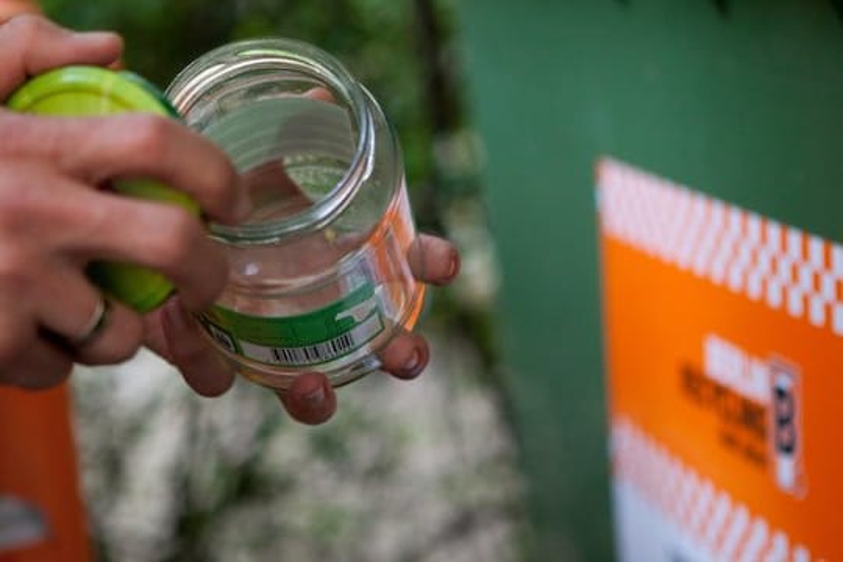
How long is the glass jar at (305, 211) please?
11.4 cm
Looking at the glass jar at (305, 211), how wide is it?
6.4 cm
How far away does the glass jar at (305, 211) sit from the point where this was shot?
65.2 cm
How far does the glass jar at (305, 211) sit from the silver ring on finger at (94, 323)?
9.7 cm
